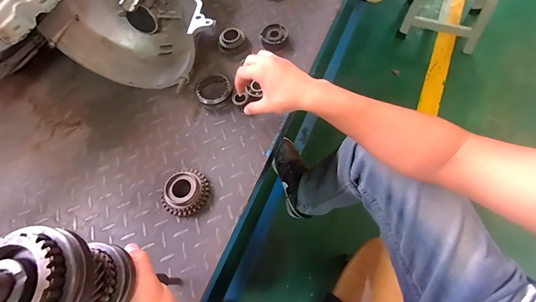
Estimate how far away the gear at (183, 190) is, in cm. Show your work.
Edges: (162, 192), (209, 192)
Real size ≈ 7.7 cm
Apparent size = 209 - 162 = 47 px
Focal length ≈ 280 px
Depth = focal length × real size / apparent size = 280 × 7.7 / 47 = 45.9 cm
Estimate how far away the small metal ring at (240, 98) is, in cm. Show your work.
Edges: (231, 99), (248, 99)
Real size ≈ 3.1 cm
Apparent size = 248 - 231 = 17 px
Depth = focal length × real size / apparent size = 280 × 3.1 / 17 = 51.1 cm
